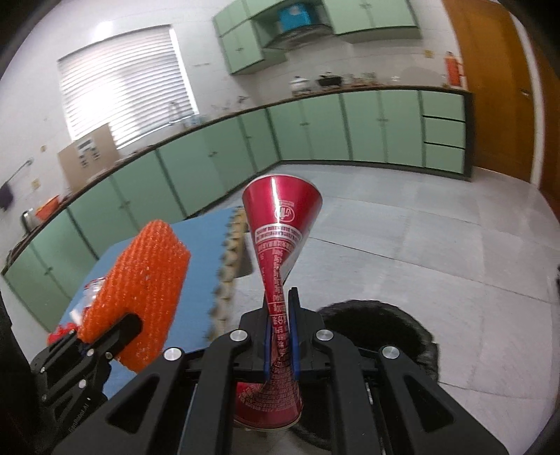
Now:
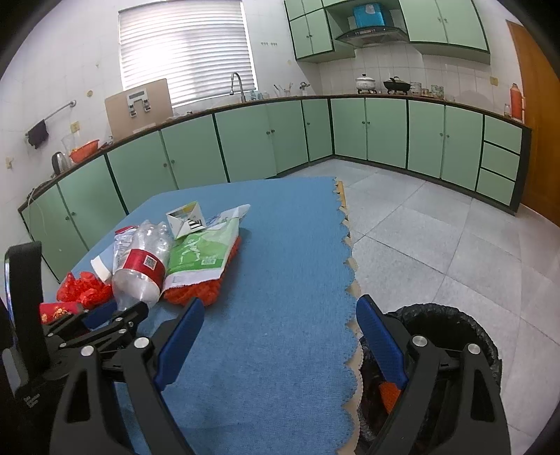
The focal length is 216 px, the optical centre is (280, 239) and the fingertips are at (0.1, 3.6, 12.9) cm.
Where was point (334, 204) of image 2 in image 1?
[223, 238]
